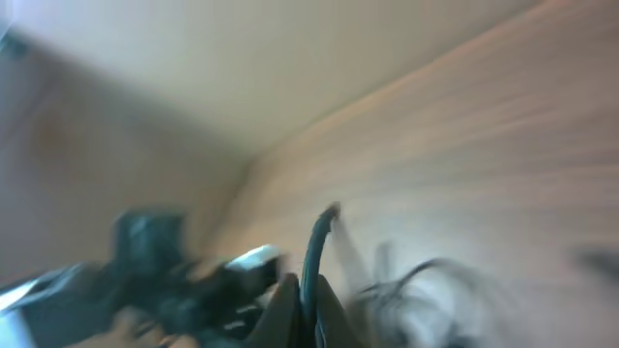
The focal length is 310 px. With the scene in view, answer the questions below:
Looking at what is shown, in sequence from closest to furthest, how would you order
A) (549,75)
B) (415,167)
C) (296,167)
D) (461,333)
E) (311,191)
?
(461,333), (549,75), (415,167), (311,191), (296,167)

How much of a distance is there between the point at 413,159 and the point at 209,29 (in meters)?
0.472

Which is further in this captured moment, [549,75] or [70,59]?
[70,59]

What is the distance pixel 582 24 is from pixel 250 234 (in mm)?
657

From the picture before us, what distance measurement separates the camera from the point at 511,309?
23.0 cm

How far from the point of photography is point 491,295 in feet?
0.809

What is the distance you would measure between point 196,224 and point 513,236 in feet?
3.019

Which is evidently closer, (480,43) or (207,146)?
(480,43)

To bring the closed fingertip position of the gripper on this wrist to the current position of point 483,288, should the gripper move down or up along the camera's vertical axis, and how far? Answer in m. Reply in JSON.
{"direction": "down", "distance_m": 0.060}

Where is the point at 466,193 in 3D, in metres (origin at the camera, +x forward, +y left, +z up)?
(0.313, -0.161, -0.021)

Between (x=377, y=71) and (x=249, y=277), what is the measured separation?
1.386 feet

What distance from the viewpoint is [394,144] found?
453mm

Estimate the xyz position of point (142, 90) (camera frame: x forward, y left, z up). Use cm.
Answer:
(94.0, 49.4, 25.0)

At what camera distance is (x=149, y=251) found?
1.023 ft

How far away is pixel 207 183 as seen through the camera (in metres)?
1.043

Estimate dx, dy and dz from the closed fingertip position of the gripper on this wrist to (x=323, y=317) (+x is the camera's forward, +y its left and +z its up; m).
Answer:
(-0.030, -0.004, 0.005)

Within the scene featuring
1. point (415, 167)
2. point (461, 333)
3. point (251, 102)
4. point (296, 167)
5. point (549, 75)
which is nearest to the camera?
point (461, 333)

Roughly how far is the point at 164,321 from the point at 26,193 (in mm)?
824

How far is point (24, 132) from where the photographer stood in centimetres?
85.4

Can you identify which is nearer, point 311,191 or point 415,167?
point 415,167

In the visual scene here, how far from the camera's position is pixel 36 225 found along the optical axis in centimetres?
83.1

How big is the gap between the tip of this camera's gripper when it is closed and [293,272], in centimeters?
42.4

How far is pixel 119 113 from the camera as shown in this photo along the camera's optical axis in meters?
0.958

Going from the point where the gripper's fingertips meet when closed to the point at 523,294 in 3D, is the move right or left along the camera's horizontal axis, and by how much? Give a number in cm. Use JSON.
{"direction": "right", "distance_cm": 16.1}

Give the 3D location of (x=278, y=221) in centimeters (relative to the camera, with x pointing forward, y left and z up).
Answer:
(64.5, 5.8, -10.0)

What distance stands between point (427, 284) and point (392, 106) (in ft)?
0.993

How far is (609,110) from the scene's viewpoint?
24.5cm
